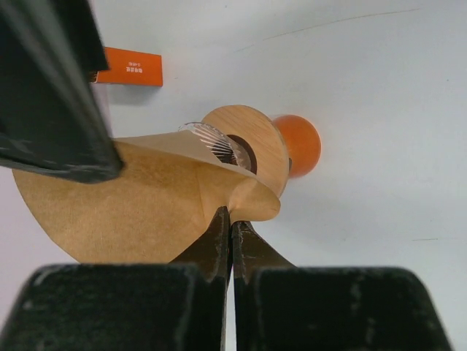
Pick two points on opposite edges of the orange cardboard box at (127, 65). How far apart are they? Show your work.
Physical size ≈ 5.3 cm
Opposite edges: (126, 83), (128, 50)
Size in the image = sqrt((128 - 126)^2 + (83 - 50)^2) = 33 px
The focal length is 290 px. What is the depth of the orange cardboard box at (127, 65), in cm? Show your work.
Depth = focal length * physical size / size in the image = 290 * 5.3 / 33 = 46.6 cm
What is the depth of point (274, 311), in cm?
3.1
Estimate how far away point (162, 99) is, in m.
0.55
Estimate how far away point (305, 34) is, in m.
0.37
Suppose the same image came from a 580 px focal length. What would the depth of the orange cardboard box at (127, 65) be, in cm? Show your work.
Depth = focal length * physical size / size in the image = 580 * 5.3 / 33 = 93.2 cm
